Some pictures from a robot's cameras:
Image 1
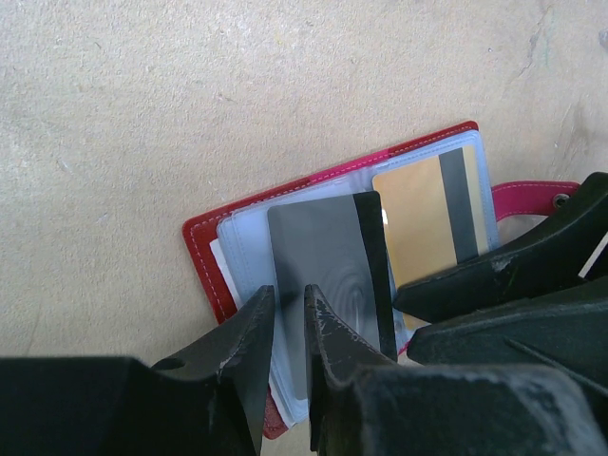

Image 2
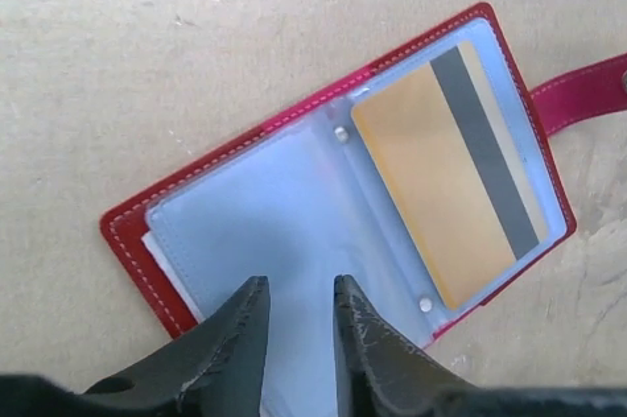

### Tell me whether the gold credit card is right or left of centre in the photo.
right

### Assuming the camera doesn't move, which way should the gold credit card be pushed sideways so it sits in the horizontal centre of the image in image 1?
left

